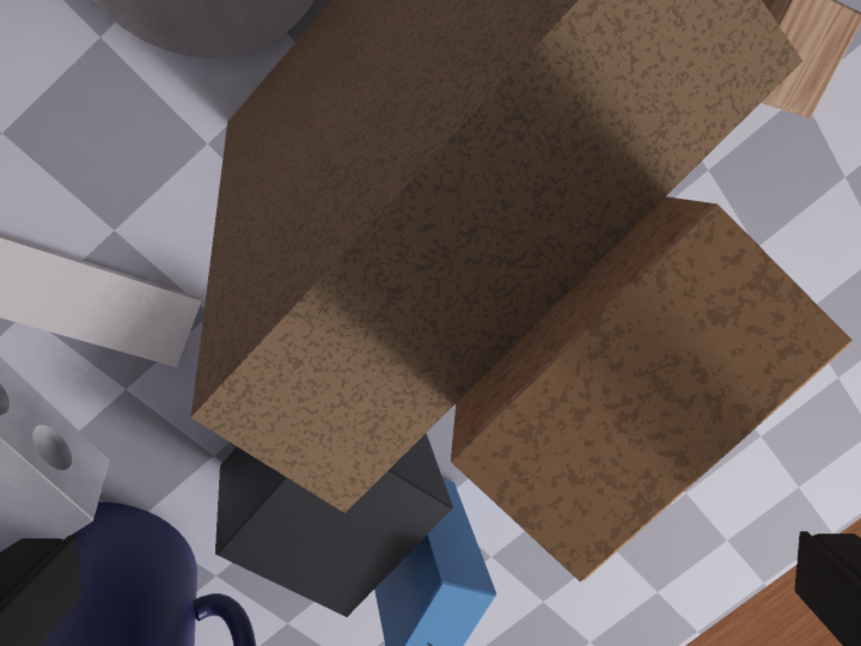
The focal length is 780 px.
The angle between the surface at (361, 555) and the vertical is 90 degrees.
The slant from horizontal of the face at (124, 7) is 0 degrees.
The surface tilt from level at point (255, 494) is 90 degrees.
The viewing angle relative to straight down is 28 degrees.
